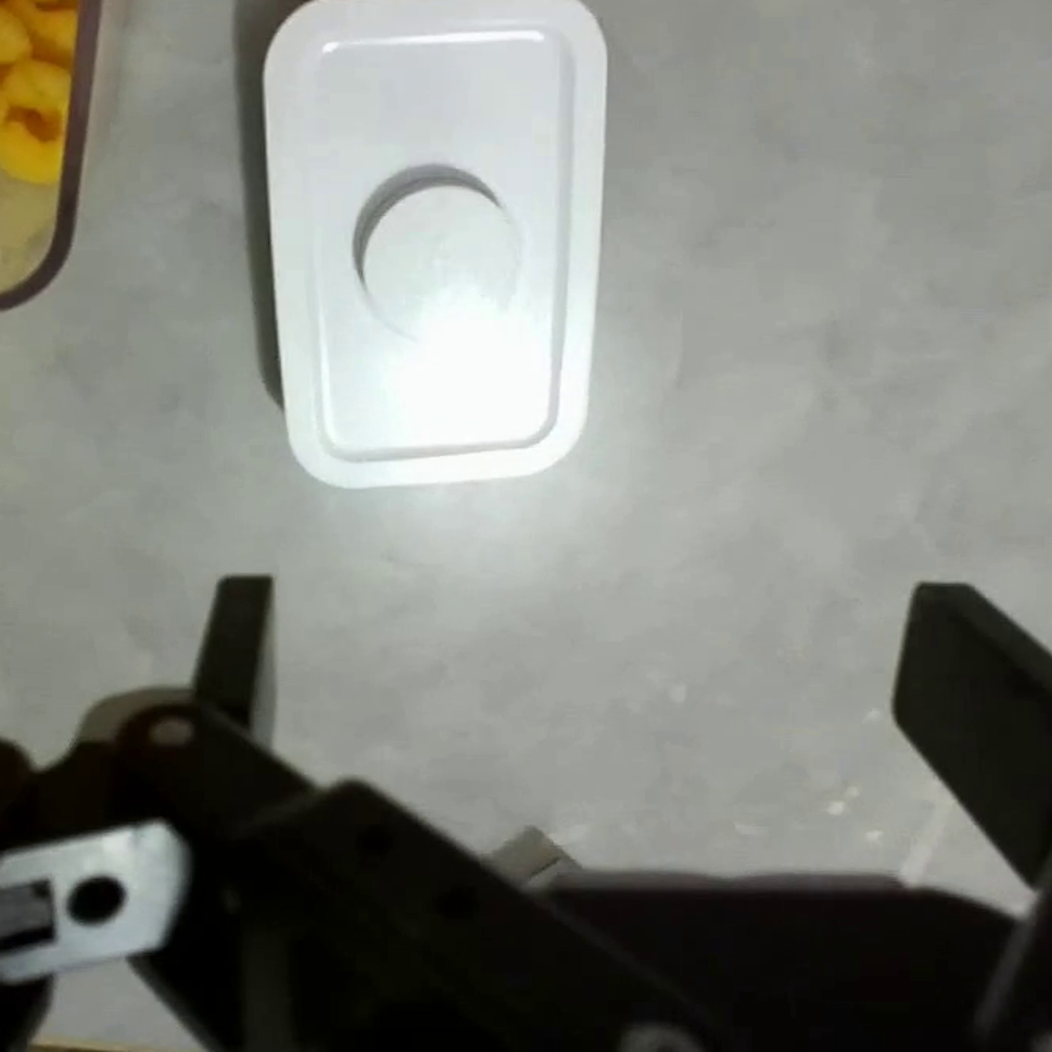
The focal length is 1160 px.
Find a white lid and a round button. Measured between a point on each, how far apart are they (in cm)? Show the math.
White lid: pixel (432, 95), depth ≈ 38.0 cm
Round button: pixel (439, 253), depth ≈ 40.3 cm
Difference across the image ≈ 4.7 cm
Depth difference = 40.3 - 38.0 = 2.3 cm
Total distance = √(difference across the image² + depth difference²) = √(4.7² + 2.3²) = 5.2 cm
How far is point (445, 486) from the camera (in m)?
0.45
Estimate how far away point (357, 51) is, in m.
0.37
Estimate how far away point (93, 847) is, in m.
0.11
